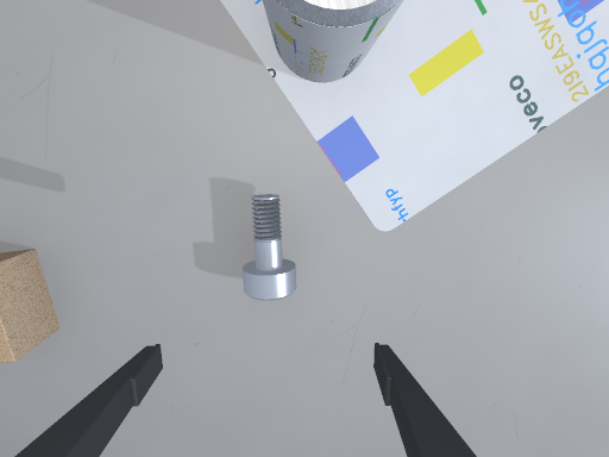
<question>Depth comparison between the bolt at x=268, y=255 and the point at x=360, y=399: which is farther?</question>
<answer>The point at x=360, y=399</answer>
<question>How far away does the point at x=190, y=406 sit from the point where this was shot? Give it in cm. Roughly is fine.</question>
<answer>30 centimeters</answer>
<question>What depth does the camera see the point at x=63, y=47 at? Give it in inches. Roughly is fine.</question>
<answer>9 inches</answer>
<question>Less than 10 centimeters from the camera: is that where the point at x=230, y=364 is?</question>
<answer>No</answer>
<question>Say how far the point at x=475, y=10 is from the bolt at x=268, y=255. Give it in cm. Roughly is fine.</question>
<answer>21 centimeters</answer>
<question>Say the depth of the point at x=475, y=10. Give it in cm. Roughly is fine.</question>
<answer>23 centimeters</answer>
